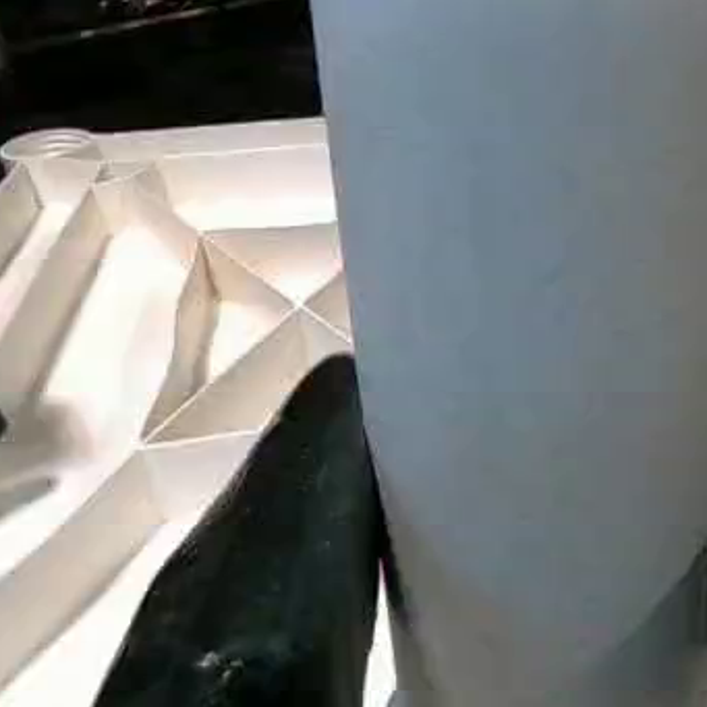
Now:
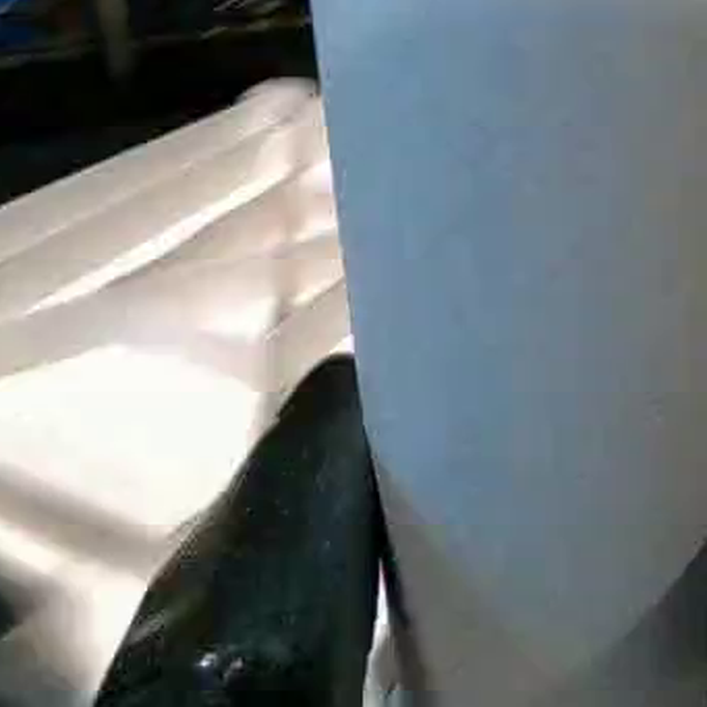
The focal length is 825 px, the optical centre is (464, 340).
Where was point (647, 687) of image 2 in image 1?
on the gripper
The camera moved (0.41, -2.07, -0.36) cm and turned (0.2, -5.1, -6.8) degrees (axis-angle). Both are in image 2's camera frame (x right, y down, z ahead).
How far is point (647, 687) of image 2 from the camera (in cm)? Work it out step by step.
In image 1: it moves with the camera, so can't triangulate
Depth by eye: about 7.4 cm
